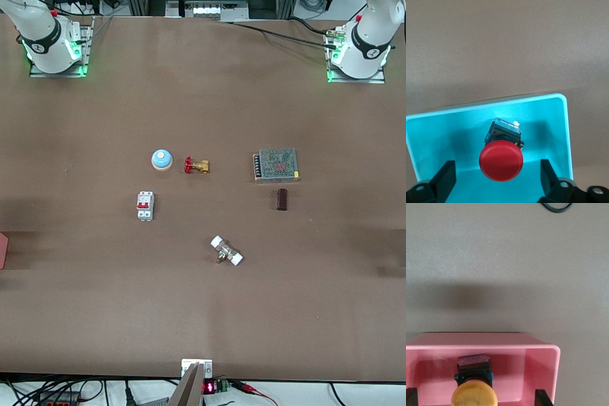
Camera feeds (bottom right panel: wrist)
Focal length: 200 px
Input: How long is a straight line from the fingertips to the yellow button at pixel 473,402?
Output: approximately 0.8 cm
